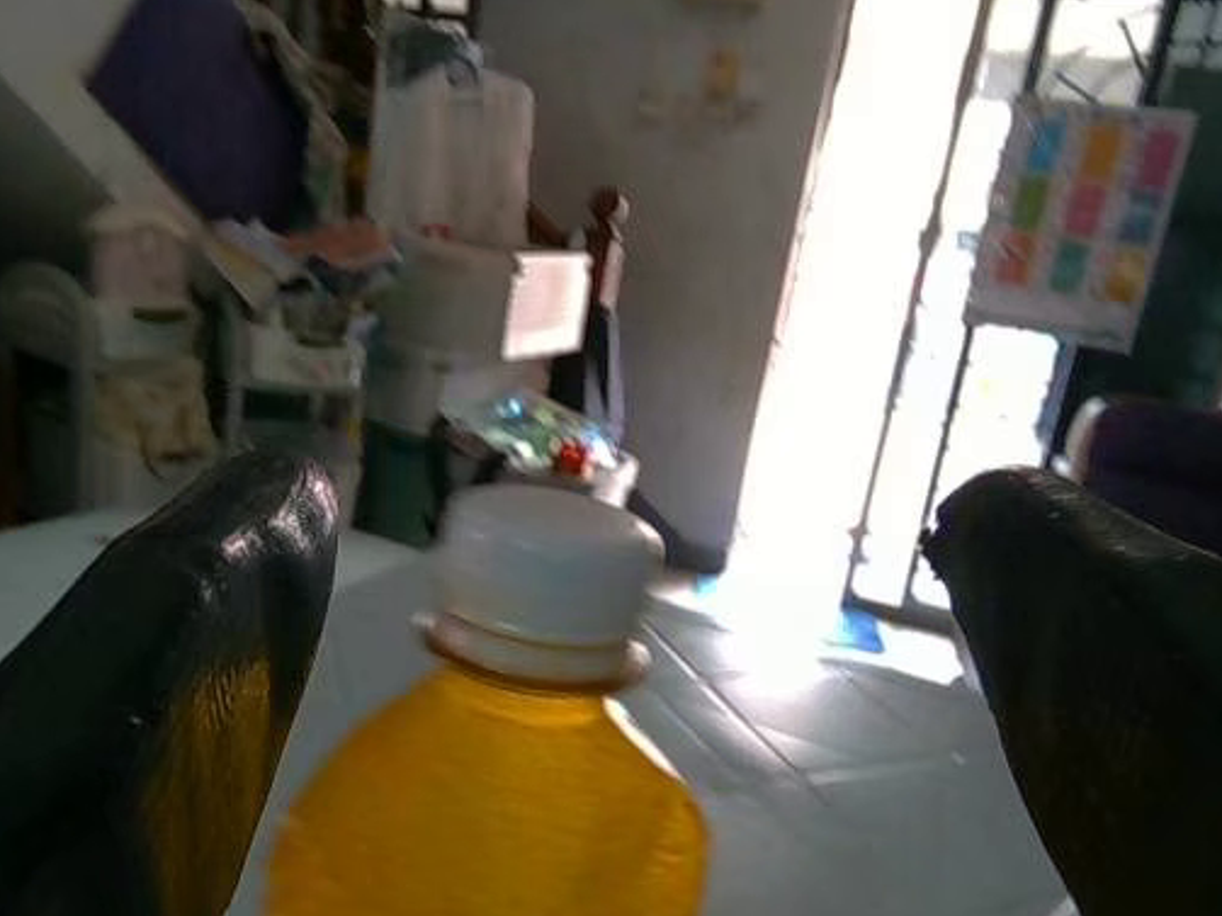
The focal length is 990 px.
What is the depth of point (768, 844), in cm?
43.3
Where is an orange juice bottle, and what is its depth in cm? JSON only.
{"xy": [487, 868], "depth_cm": 12.2}
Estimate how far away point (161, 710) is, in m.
0.060
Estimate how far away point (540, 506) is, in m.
0.130
